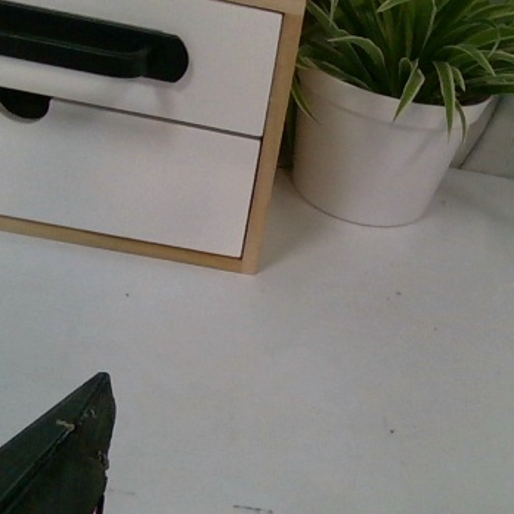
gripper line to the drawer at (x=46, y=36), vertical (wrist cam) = 1.1 centimeters up
